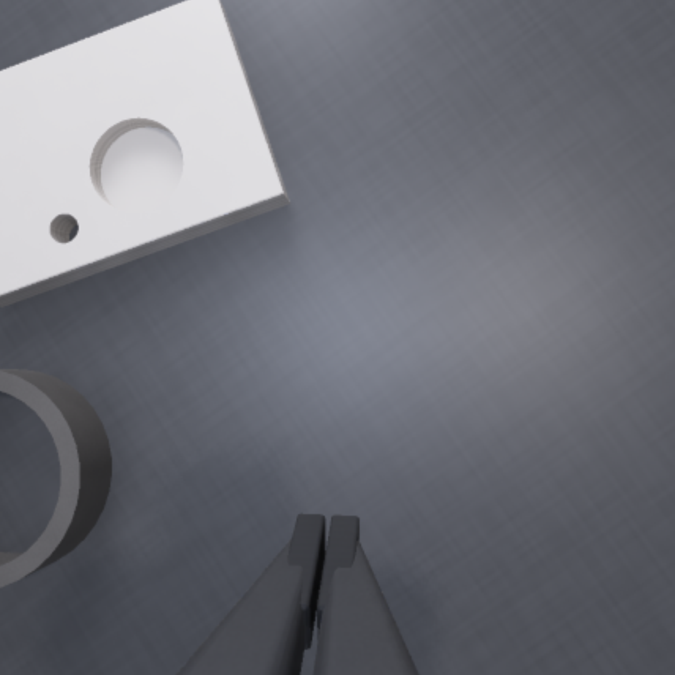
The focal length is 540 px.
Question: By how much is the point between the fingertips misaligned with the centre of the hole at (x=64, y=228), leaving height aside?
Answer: about 16.9 cm

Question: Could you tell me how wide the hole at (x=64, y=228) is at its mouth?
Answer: about 1.4 cm

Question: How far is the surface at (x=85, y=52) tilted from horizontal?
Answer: about 0°

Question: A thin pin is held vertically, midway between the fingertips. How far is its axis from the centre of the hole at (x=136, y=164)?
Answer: about 16.4 cm

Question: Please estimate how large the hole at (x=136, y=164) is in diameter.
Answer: about 4.3 cm

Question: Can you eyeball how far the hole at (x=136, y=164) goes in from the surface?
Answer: about 0.9 cm

